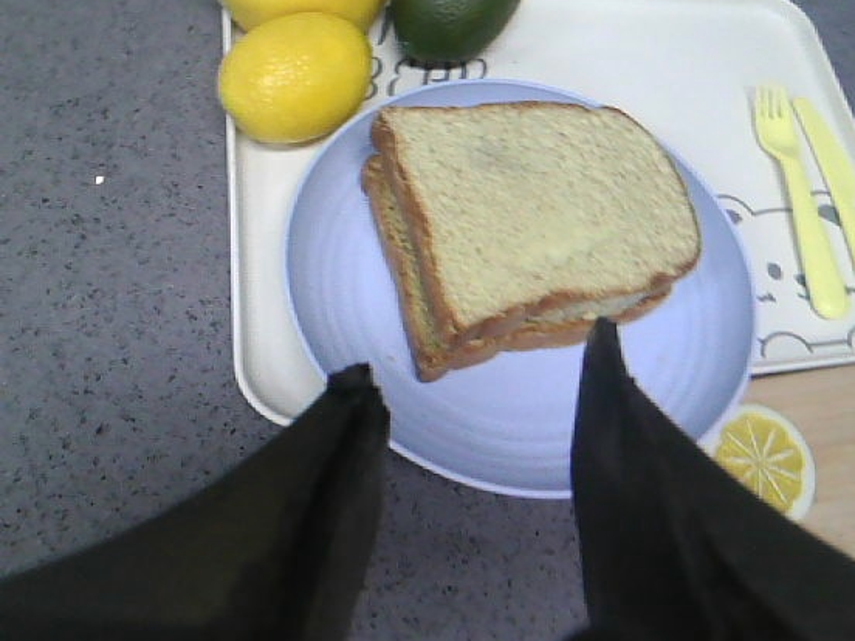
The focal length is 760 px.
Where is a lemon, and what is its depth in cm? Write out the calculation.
Position in the image: (295, 78)
Opposite edges: (219, 77), (369, 77)
Span in the image = 369 - 219 = 150 px
Physical span ≈ 6.8 cm
Depth = focal length × physical span / span in the image = 760 × 6.8 / 150 = 34.5 cm
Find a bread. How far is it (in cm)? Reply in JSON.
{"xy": [532, 220], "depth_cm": 32.3}
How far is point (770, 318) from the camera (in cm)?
41.4
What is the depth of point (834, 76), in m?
0.50
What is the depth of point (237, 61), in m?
0.35
